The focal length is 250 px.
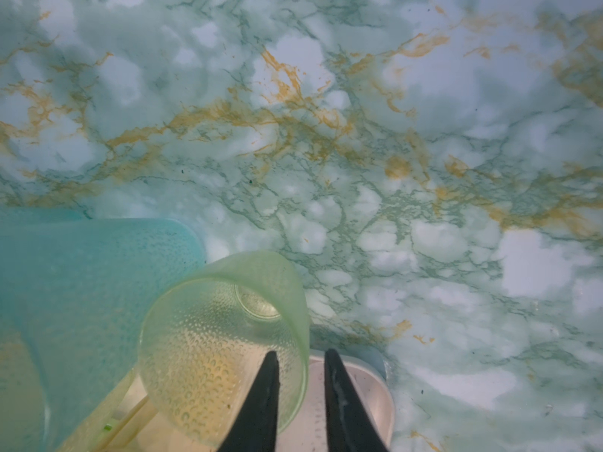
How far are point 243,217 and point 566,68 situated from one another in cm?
20.7

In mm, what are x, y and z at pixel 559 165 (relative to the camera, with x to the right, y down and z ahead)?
(153, -34, 151)

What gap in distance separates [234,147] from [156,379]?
0.128 m

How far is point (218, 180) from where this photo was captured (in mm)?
173

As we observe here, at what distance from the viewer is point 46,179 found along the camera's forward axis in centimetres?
18.6

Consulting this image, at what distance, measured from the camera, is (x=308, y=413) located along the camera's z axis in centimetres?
19.2

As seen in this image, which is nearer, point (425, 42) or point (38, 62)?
point (425, 42)

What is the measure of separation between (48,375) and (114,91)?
169 mm

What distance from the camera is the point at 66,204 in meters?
0.188

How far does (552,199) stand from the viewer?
0.506 ft

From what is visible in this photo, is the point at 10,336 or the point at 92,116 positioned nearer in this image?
the point at 10,336

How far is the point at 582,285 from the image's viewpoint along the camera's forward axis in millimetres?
161

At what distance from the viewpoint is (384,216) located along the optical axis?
0.166 meters

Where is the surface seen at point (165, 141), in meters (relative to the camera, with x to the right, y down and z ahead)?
(-0.094, -0.055, 0.172)

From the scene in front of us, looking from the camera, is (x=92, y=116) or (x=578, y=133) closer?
(x=578, y=133)

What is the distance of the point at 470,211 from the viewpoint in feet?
0.525

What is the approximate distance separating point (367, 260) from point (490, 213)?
8.0 cm
